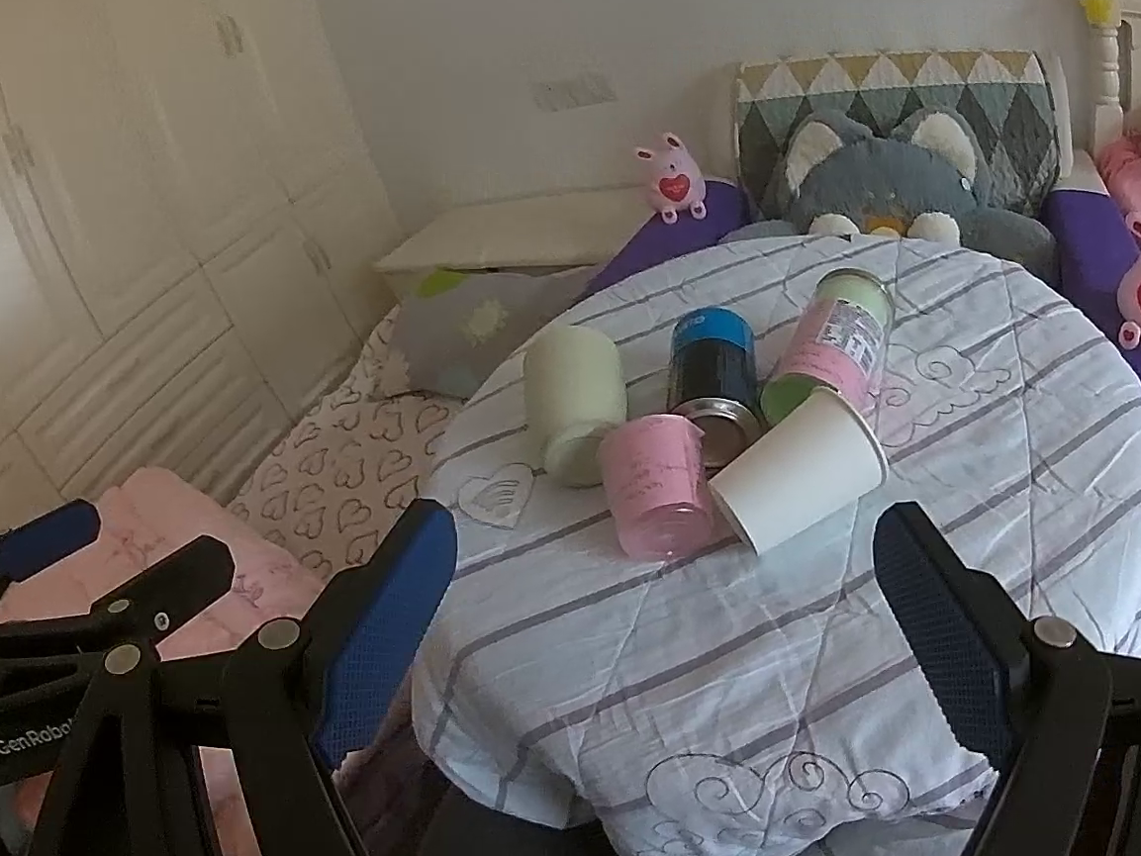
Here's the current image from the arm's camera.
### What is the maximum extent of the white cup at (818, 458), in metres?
Roughly 0.093 m.

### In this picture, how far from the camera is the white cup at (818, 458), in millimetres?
It's about 320 mm away.

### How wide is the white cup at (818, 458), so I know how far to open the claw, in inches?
Just about 2.3 in.

